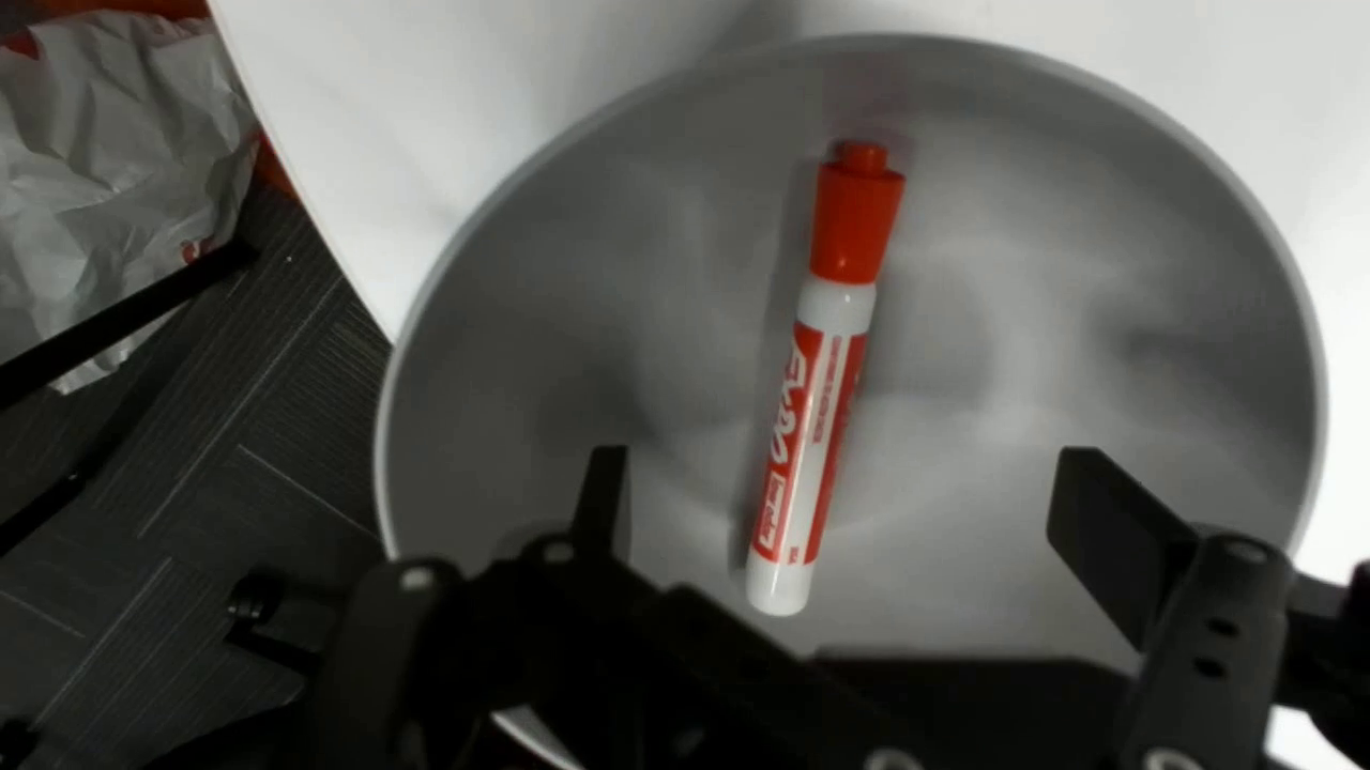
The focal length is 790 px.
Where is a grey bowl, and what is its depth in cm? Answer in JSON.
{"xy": [534, 322], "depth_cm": 15.4}
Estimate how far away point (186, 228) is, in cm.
81.5
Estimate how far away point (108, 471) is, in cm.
109.1
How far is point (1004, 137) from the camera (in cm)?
14.6
